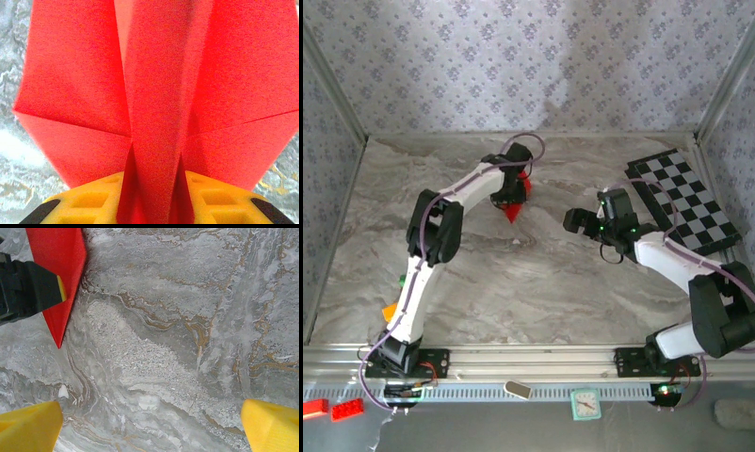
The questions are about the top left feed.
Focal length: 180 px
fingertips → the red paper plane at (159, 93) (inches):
1.8
